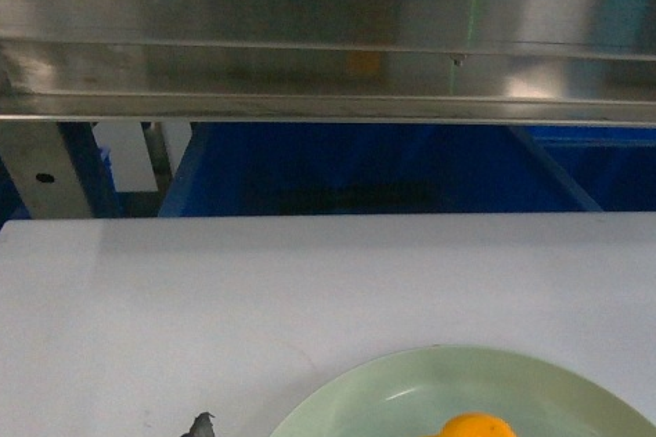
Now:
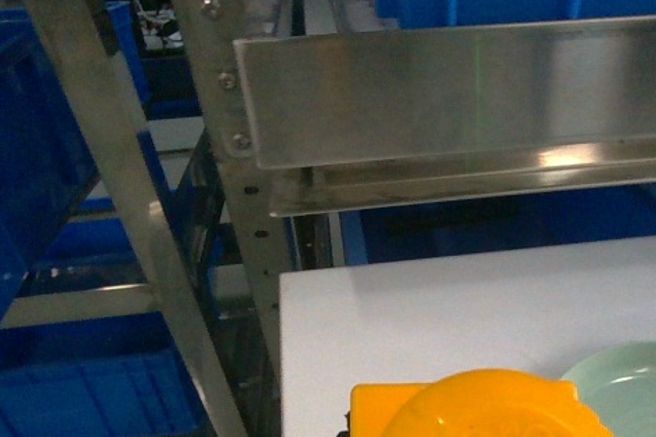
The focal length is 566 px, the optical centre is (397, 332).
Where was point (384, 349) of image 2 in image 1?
[99, 330]
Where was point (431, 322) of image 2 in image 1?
[182, 299]
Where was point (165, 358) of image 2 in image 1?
out of view
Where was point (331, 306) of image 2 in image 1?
[54, 267]
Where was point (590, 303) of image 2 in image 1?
[411, 289]
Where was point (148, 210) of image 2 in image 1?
out of view
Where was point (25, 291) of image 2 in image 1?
out of view
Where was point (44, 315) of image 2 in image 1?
out of view
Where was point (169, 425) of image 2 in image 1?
out of view
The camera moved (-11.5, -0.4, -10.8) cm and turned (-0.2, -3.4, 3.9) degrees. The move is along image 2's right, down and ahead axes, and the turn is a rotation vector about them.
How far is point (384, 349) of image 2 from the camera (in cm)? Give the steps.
Same point in image 1: (99, 330)
Lens distortion: small
Corrected for the turn = (99, 330) rotated by (0.2, 3.4, -3.9) degrees = (141, 347)
Parallax in x = 141 − 384 = -243 px
Pixels from centre = 141 − 397 = -256 px
Depth = (focal length × move right − pixels from centre × move ahead) ÷ parallax = (566 × (-11.5) − (-256) × (-10.8)) ÷ (-243) = (-6509 − 2764.8) ÷ (-243) = -9273.8 ÷ (-243) = 38.2 cm
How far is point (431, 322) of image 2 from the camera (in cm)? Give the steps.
Same point in image 1: (182, 299)
Lens distortion: small
Corrected for the turn = (182, 299) rotated by (0.2, 3.4, -3.9) degrees = (218, 311)
Parallax in x = 218 − 431 = -213 px
Pixels from centre = 218 − 397 = -179 px
Depth = (focal length × move right − pixels from centre × move ahead) ÷ parallax = (566 × (-11.5) − (-179) × (-10.8)) ÷ (-213) = (-6509 − 1933.2) ÷ (-213) = -8442.2 ÷ (-213) = 39.6 cm
